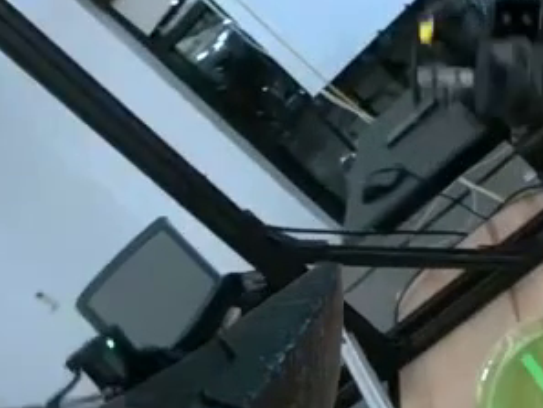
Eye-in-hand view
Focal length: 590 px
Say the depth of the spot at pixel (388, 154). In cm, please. 128.8
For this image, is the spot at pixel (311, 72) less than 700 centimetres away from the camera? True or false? true
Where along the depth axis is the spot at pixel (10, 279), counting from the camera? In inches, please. 130.0
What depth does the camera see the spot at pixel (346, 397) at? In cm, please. 83.0
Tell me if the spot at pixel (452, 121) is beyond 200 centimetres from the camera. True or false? false
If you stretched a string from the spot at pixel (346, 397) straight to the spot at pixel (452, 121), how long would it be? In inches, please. 23.2
